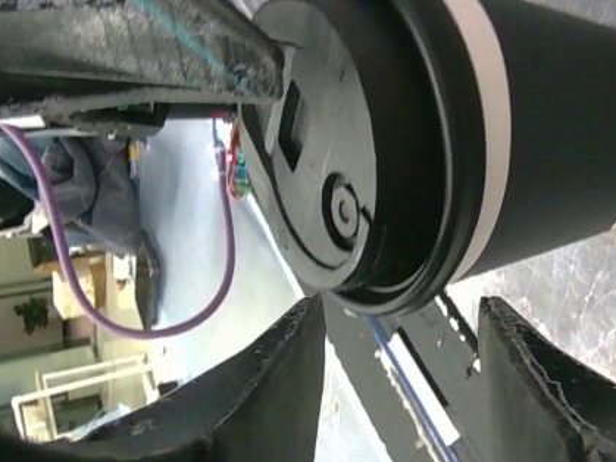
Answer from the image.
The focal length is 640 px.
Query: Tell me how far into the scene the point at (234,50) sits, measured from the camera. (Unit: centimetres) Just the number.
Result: 13.4
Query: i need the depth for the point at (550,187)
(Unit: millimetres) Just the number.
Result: 140
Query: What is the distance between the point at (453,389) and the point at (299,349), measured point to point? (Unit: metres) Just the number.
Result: 0.227
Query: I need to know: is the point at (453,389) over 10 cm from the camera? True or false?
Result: True.
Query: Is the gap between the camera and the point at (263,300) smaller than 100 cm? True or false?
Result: True.
